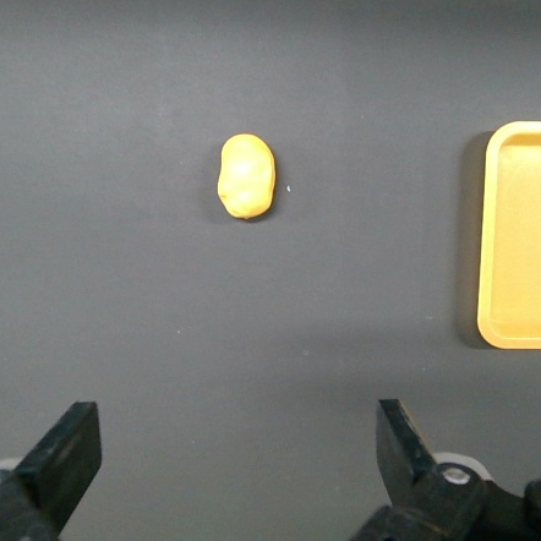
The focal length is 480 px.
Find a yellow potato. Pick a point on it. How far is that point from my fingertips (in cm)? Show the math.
Where the fingertips would meet: at (239, 431), depth: about 16.4 cm
Yellow potato: at (247, 173), depth: about 51.5 cm
Ahead = object depth - fingertip depth = 51.5 - 16.4 = 35.1 cm
Right of the fingertips: about -1.3 cm
Down from the fingertips: about -14.8 cm
Total distance = sqrt(ahead^2 + right^2 + down^2) = sqrt(35.1^2 + (-1.3)^2 + (-14.8)^2) = 38.1 cm
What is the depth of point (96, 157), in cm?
56.1
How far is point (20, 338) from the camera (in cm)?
58.4
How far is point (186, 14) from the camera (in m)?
0.544
